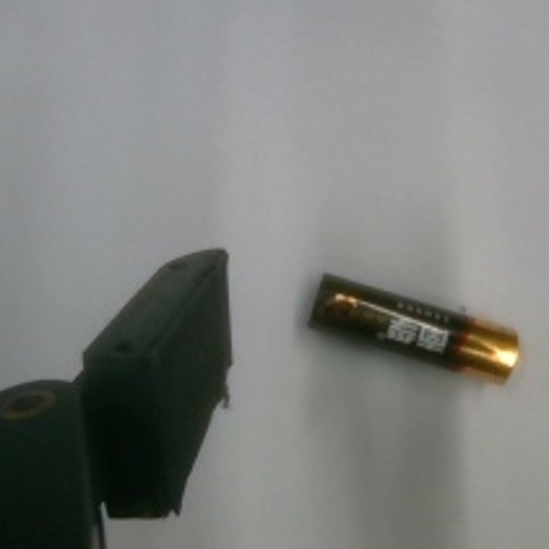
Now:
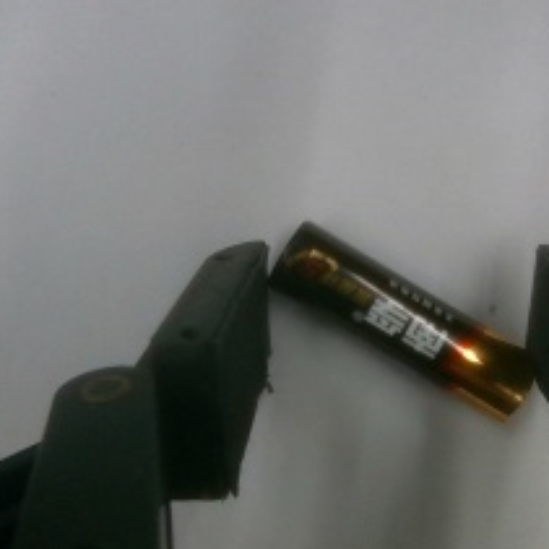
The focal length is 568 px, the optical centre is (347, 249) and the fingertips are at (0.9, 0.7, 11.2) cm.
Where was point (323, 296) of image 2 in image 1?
[353, 328]
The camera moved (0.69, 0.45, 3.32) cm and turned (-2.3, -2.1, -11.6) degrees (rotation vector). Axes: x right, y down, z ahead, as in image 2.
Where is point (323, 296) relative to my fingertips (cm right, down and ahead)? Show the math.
Same point in image 1: (353, 328)
Lens distortion: small
Corrected for the turn = (353, 328) rotated by (2.3, 2.1, 11.6) degrees = (360, 307)
Disparity in x = 360 - 323 = 37 px
Pixels from centre = 360 - 347 = 13 px
Depth = (focal length × move right - pixels from centre × move ahead) / disparity = (568 × 0.69 - 13 × 3.32) / 37 = (391.92 - 43.16) / 37 = 348.76 / 37 = 9.4 cm
Right of the camera = (x - centre x) × depth / focal length = (323 - 347) × 9.4 / 568 = -0.4 cm
Down from the camera = (y - centre y) × depth / focal length = (296 - 249) × 9.4 / 568 = 0.8 cm
Offset = (right, down, depth) - fingertips = (-0.4, 0.8, 9.4) - (0.9, 0.7, 11.2) = (-1.3, 0.1, -1.8) cm
Between the fingers? yes
